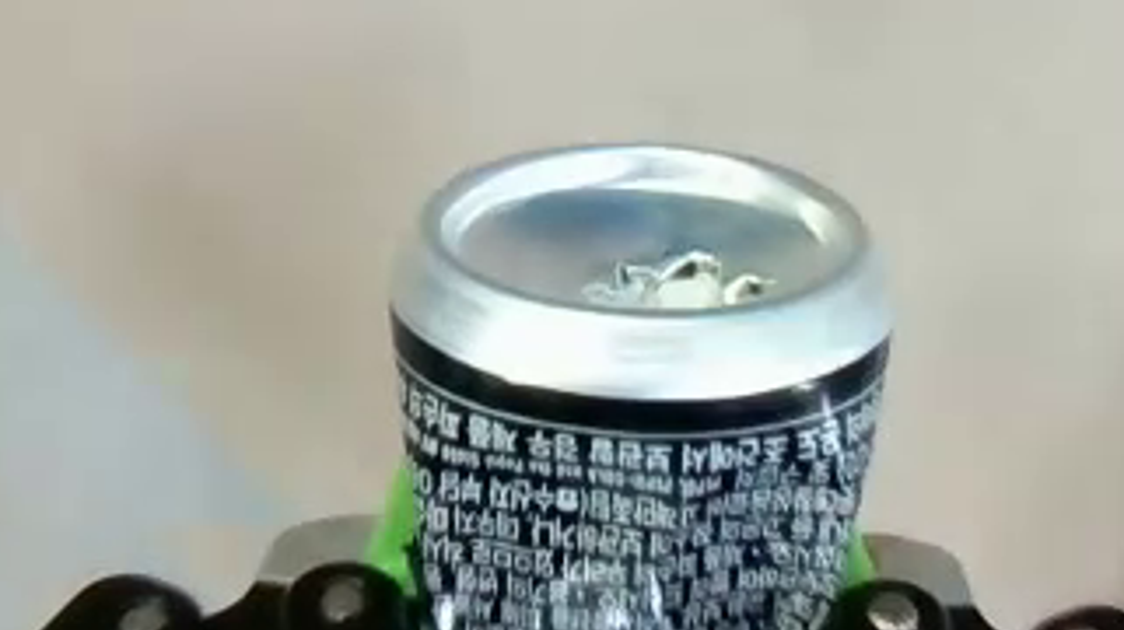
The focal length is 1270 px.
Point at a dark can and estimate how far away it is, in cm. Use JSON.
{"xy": [632, 467], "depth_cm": 10.1}
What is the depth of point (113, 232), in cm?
27.3
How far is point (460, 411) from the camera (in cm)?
10.5
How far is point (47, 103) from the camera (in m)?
0.264
